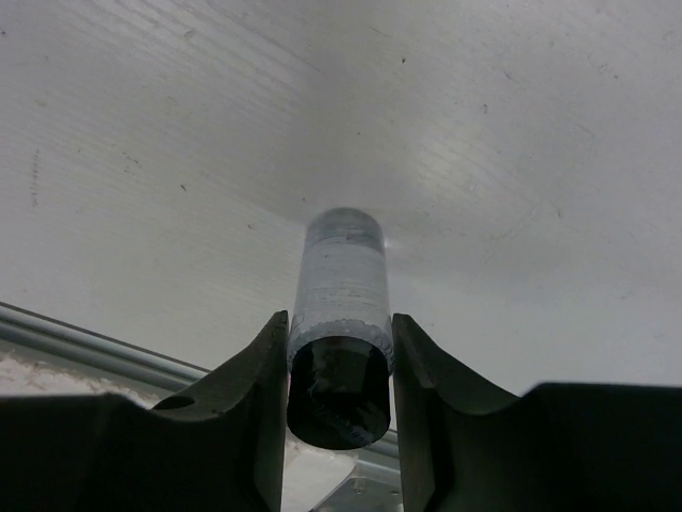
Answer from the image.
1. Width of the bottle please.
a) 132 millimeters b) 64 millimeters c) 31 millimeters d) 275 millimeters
c) 31 millimeters
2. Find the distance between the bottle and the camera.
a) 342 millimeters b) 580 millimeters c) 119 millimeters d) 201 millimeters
c) 119 millimeters
